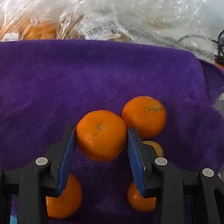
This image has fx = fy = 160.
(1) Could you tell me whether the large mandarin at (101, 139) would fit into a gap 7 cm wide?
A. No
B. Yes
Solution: B.
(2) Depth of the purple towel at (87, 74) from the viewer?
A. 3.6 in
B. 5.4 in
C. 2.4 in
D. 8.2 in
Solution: D.
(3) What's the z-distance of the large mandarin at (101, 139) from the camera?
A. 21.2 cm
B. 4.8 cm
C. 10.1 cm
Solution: C.
